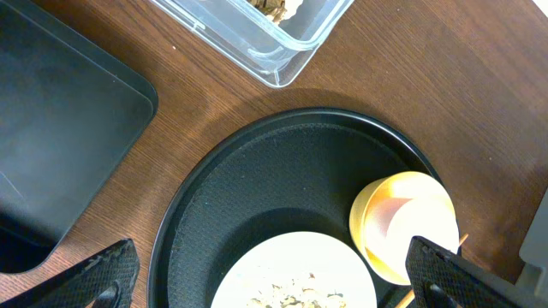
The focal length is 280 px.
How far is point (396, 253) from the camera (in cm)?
24.4
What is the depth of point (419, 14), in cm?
37.2
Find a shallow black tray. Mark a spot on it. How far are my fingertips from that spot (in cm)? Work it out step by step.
Where the fingertips would meet: at (271, 252), depth ≈ 9.5 cm
Shallow black tray: at (275, 184), depth ≈ 30.7 cm
Forward = object depth - fingertip depth = 30.7 - 9.5 = 21.2 cm
Right of the fingertips ≈ 0.2 cm
Down from the fingertips ≈ -0.1 cm
Total distance = √(forward² + right² + down²) = √(21.2² + 0.2² + (-0.1)²) = 21.2 cm
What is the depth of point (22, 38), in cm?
25.0
